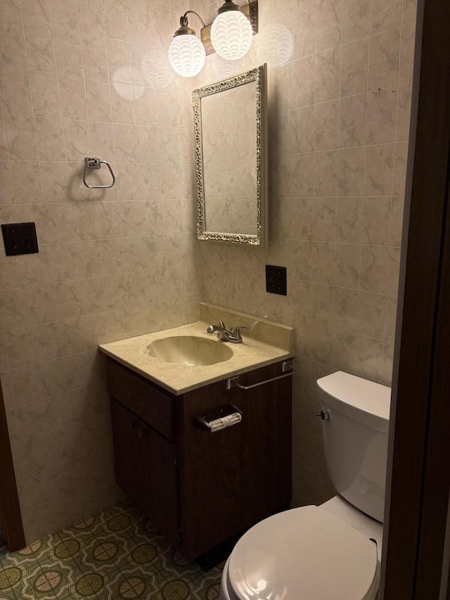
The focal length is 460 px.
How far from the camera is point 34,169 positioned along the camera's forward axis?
1.83m

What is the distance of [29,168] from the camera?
1817mm

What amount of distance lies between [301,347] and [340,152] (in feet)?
2.59

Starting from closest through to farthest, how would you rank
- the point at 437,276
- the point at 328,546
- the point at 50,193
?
the point at 437,276
the point at 328,546
the point at 50,193

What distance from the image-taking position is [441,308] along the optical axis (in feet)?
1.55

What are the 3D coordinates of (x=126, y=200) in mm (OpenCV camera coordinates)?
(-448, -456, 2086)

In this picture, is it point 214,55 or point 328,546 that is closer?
point 328,546

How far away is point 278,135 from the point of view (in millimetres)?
1846

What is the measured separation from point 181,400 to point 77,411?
0.69 metres

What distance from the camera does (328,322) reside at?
1796mm

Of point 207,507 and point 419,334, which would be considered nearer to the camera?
point 419,334

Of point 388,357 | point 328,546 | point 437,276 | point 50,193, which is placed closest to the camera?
point 437,276

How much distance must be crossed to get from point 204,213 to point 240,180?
306 mm

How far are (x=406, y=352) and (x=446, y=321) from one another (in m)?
0.07

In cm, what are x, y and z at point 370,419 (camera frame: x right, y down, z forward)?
(46, 38, 144)

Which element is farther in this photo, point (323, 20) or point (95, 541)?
point (95, 541)

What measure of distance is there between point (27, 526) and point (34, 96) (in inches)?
71.6

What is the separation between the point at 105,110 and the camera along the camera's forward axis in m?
1.96

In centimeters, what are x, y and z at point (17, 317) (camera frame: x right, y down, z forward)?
(-85, 7, 188)

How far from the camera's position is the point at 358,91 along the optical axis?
5.03 feet

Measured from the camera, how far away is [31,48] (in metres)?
1.76

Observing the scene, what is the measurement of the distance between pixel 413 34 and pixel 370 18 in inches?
6.2

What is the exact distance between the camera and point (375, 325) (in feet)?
5.33
